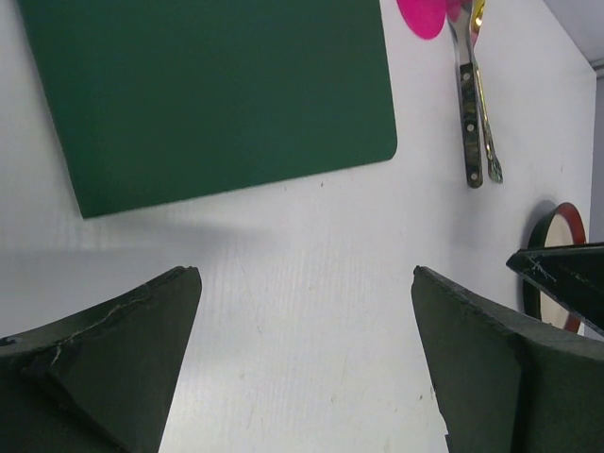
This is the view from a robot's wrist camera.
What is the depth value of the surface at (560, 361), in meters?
0.06
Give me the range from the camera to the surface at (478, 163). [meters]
0.35
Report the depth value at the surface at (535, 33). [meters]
0.47
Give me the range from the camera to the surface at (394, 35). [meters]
0.28
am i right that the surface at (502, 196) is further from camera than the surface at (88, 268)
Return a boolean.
true
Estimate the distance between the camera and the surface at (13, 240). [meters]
0.14
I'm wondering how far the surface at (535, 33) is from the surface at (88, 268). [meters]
0.57
